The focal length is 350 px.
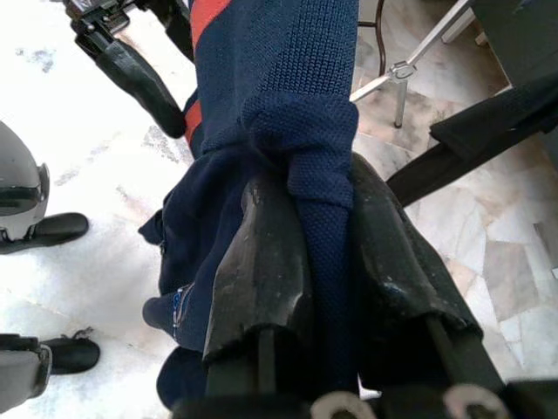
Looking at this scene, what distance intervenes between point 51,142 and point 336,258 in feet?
3.29

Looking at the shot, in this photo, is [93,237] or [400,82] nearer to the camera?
[93,237]

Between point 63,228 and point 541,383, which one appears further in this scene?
point 63,228

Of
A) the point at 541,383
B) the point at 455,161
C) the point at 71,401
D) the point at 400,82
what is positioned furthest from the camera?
the point at 400,82

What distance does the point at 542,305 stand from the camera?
3.961 ft

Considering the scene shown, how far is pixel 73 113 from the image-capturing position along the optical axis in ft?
2.98

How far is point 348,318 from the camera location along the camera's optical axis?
61 millimetres

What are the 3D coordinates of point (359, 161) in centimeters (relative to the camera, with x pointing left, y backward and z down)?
(-1.8, -7.9, -1.0)

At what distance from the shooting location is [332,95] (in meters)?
0.07

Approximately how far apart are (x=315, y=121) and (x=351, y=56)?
0.072 ft

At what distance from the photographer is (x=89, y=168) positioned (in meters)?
0.87

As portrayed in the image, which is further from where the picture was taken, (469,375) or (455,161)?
(455,161)

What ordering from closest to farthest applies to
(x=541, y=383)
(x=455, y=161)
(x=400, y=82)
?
(x=541, y=383), (x=455, y=161), (x=400, y=82)

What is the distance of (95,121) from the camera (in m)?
0.92

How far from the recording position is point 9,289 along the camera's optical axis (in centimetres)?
72.9

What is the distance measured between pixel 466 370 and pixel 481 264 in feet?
4.24

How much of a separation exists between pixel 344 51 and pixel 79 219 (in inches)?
33.96

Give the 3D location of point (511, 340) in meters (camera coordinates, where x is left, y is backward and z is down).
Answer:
(-0.730, -1.113, 0.433)

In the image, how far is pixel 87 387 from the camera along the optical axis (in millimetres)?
718

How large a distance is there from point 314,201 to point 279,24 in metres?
0.04

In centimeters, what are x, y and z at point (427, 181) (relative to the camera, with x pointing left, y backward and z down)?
(-37.6, -90.4, -6.0)

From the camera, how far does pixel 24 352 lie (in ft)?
1.31
